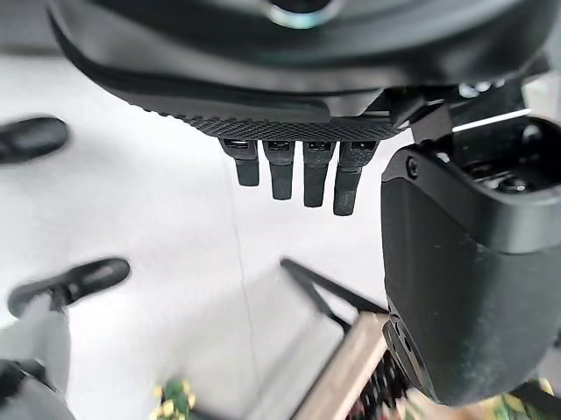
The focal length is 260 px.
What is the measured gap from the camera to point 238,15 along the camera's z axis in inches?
1.48

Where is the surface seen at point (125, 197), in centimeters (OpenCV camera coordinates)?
(-32.3, -4.1, 51.0)

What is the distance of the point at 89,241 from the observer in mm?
489

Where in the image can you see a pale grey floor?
(158,218)

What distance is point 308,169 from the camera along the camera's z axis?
170 millimetres

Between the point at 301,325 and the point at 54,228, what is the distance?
656mm

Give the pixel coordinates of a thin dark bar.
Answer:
(316, 293)

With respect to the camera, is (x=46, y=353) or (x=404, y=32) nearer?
(x=404, y=32)

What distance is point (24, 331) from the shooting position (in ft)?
0.938

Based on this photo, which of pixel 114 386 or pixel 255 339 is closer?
pixel 114 386

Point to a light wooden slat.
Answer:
(337, 377)

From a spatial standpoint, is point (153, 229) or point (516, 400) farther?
point (153, 229)

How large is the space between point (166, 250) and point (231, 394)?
0.436m

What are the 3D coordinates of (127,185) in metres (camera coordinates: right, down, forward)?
(-0.319, -0.064, 0.509)

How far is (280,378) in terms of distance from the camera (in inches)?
31.84

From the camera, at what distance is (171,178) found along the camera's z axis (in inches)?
21.51

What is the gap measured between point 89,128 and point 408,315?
0.585m

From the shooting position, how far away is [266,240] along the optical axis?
0.694m

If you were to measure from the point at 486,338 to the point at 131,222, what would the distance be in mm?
588

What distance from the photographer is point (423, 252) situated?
65 mm
